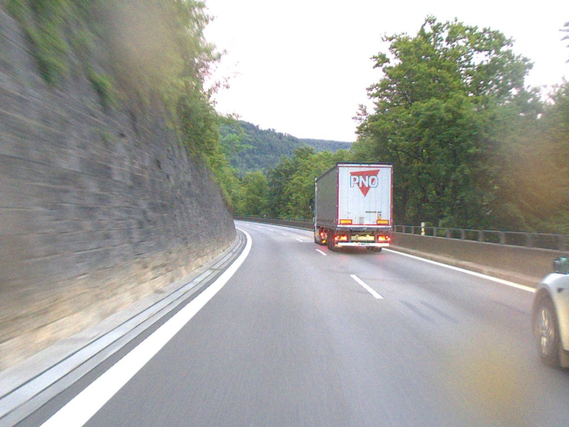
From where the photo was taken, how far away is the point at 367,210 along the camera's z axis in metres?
32.6

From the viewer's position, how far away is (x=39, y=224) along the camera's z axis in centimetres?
896

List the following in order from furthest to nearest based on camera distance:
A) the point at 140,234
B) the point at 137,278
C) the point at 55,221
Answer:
the point at 140,234 > the point at 137,278 > the point at 55,221

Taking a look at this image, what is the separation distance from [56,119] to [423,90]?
166 ft

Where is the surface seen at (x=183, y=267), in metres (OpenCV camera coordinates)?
(-2.61, 1.32, 19.25)

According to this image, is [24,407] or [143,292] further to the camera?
[143,292]

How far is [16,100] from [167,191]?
406 inches

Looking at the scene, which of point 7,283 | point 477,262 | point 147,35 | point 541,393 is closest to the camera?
point 541,393

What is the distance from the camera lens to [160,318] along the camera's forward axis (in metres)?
11.5

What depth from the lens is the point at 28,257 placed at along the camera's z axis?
27.6ft

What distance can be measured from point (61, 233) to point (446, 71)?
55.7 m

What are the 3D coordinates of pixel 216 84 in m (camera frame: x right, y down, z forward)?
(-2.60, -4.72, 28.64)

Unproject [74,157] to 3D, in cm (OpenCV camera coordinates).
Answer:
(-313, -79, 1112)

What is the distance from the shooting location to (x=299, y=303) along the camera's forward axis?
1361 cm

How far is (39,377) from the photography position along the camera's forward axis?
278 inches

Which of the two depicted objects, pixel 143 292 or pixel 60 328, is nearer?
pixel 60 328

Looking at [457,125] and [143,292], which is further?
[457,125]

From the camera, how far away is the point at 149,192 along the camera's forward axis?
16.7 meters

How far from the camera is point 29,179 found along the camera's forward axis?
8922mm

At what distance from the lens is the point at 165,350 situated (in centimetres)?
862

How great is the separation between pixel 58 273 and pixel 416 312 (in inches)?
233

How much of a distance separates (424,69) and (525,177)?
43.6ft

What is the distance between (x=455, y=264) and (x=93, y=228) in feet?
55.6
